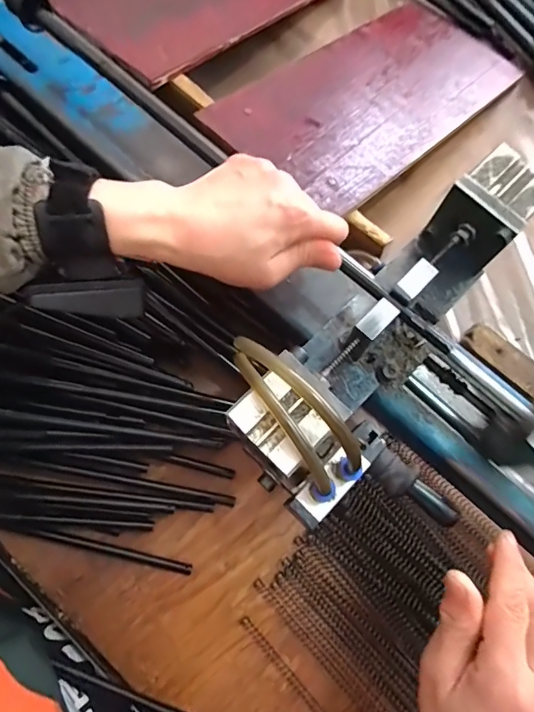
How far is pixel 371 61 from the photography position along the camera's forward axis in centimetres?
48.9

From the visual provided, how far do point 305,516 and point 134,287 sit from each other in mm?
185

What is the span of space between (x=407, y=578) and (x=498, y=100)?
0.515 meters

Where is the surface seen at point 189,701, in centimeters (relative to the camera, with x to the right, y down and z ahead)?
(-6.2, 27.8, 33.5)

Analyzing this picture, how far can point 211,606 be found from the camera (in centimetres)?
35.8

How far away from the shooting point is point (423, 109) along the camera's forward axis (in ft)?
1.533

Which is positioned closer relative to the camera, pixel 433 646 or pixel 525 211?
pixel 433 646

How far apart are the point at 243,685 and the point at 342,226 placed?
36.6 centimetres

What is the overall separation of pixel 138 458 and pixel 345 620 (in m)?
0.224

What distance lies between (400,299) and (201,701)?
349 millimetres

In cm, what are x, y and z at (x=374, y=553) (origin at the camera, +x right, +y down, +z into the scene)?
(9.1, 16.8, 36.1)

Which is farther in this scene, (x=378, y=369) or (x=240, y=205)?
(x=378, y=369)

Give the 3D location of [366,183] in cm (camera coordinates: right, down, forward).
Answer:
(9.2, -15.8, 41.1)

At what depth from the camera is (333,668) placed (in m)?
0.346

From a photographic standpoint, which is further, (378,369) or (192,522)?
(192,522)

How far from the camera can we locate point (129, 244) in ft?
0.852

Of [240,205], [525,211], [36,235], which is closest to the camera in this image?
[36,235]

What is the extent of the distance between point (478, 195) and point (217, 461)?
295 millimetres

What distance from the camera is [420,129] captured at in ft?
1.484

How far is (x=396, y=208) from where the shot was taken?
0.488 m

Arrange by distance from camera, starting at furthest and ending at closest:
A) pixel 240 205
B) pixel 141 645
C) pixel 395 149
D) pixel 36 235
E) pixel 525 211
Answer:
pixel 395 149 → pixel 141 645 → pixel 525 211 → pixel 240 205 → pixel 36 235

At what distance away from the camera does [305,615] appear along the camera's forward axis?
357 millimetres

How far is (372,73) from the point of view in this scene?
0.479m
